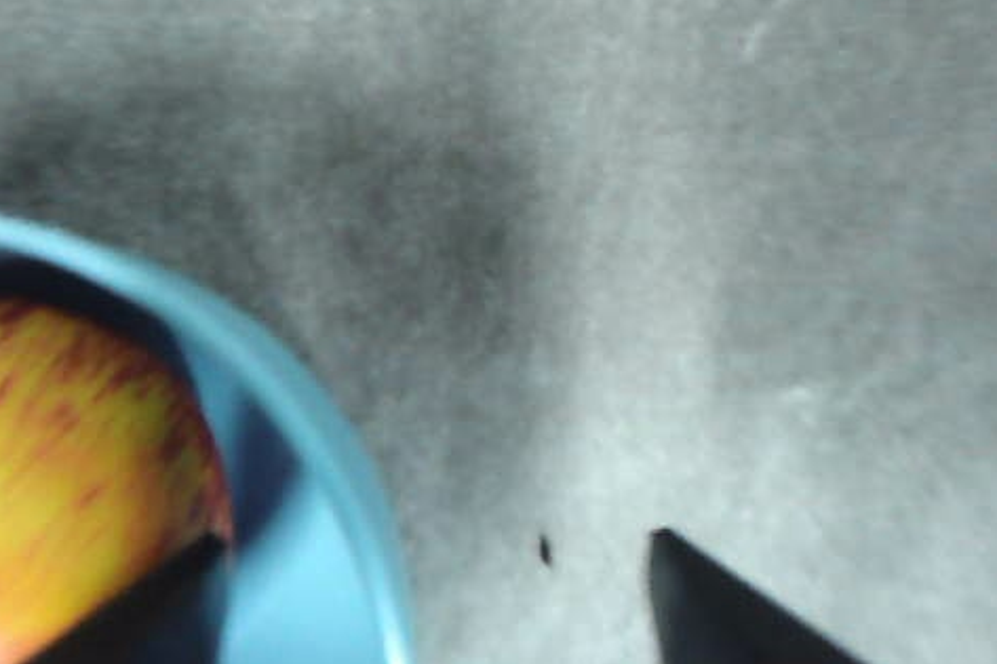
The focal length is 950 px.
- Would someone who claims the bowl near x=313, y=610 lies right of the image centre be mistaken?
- Yes
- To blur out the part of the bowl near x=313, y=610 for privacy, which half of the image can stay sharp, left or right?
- Right
